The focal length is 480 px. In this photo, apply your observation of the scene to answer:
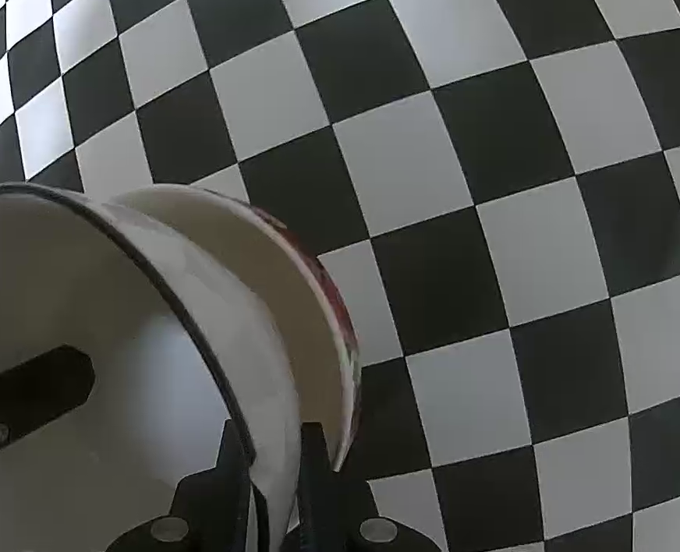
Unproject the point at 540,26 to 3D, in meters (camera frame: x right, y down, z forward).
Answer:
(0.092, -0.111, 0.182)

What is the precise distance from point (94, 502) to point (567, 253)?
21.9cm

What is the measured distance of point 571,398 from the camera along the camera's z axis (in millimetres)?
191

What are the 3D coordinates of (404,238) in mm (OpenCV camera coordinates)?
(27, -16, 202)

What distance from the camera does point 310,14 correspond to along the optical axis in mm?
202

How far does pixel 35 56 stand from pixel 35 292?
0.184 meters

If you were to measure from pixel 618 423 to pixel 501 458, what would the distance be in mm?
58

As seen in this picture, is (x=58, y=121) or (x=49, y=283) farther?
(x=58, y=121)

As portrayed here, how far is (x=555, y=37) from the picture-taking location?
0.181m

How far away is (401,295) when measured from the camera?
0.667ft

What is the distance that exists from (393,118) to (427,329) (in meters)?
0.090

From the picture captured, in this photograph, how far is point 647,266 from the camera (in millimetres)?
181

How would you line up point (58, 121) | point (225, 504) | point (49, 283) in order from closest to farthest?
point (225, 504), point (49, 283), point (58, 121)

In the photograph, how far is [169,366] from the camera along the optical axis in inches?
6.76

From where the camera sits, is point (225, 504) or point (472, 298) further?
point (472, 298)

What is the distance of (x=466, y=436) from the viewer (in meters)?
0.201

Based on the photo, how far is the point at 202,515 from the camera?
3.19 inches

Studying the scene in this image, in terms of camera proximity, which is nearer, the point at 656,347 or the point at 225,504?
the point at 225,504

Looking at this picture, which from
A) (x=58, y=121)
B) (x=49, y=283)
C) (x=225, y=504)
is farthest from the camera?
(x=58, y=121)

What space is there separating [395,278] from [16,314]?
153mm

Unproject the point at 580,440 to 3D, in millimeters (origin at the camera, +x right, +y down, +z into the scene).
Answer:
(111, 71, 190)

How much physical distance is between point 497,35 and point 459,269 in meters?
0.105

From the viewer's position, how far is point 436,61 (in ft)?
0.635
